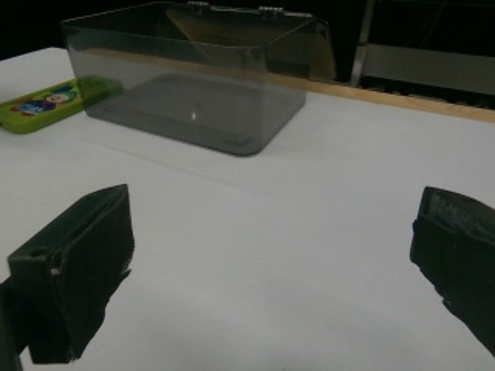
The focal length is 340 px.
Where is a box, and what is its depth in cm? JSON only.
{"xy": [203, 61], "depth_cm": 27.3}
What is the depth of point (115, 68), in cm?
32.5
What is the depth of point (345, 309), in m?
0.183
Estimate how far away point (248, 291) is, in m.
0.194
